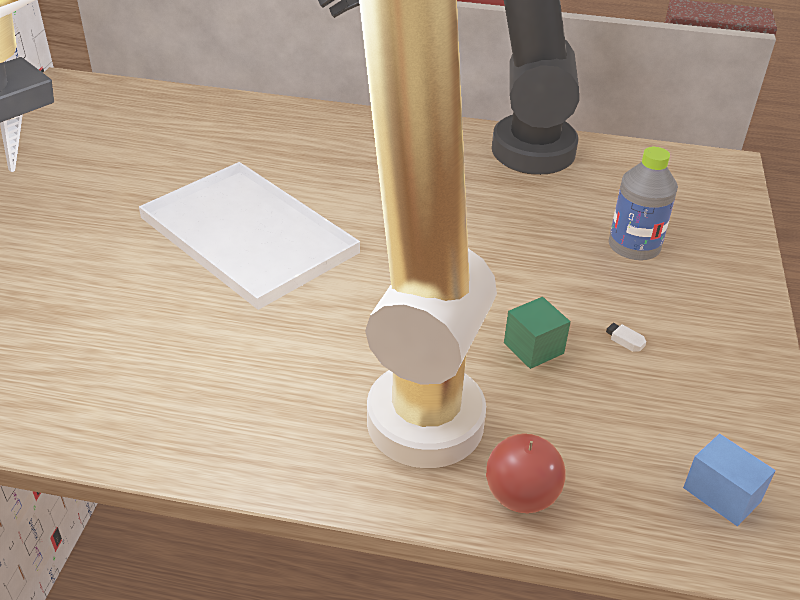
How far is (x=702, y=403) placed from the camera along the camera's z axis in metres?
0.94

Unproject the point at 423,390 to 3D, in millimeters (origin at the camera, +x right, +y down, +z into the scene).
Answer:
(21, 82, 832)

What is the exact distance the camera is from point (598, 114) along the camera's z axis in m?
1.51

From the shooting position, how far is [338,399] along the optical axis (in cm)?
93.5

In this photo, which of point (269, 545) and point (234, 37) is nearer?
point (234, 37)

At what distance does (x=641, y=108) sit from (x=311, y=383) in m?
0.83

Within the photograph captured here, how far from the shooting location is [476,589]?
1.76m

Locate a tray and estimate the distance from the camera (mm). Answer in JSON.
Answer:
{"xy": [250, 233], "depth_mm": 1140}

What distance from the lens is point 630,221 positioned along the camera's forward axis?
3.594 ft

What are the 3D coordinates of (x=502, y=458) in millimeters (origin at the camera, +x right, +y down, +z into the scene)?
(91, 140, 808)

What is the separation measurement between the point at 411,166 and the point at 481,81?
878 millimetres

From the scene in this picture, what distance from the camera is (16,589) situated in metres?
1.61

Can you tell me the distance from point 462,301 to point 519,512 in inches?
7.92

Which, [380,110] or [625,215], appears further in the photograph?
[625,215]

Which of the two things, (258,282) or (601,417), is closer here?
(601,417)

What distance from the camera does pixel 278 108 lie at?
138.6cm

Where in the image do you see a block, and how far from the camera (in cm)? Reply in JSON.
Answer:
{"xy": [728, 479], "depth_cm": 81.2}

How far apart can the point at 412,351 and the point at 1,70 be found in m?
0.46

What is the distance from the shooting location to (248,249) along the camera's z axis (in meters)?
1.11
